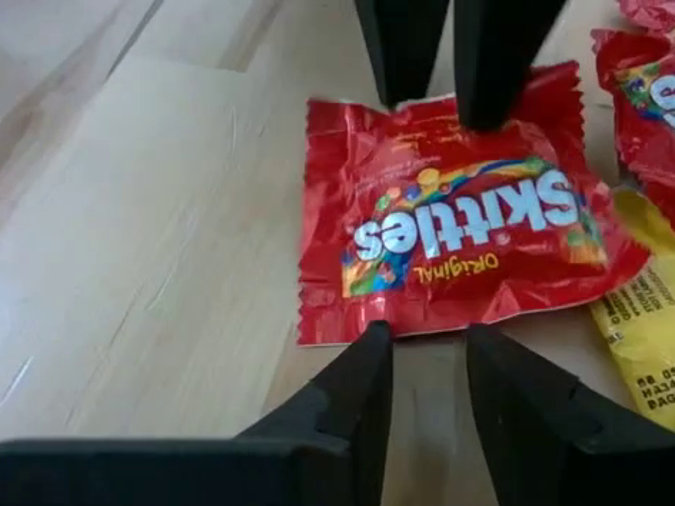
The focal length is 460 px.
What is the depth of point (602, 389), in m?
0.106
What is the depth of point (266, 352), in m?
0.111
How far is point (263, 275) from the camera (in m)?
0.120
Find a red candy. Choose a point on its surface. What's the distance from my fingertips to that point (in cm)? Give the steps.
Where the fingertips would meet: pixel (431, 342), depth ≈ 11.0 cm
Red candy: pixel (462, 230), depth ≈ 11.0 cm
Ahead = object depth - fingertip depth = 11.0 - 11.0 = 0.0 cm
Right of the fingertips ≈ 0.7 cm
Down from the fingertips ≈ -2.6 cm
Total distance = √(ahead² + right² + down²) = √(0.0² + 0.7² + (-2.6)²) = 2.7 cm
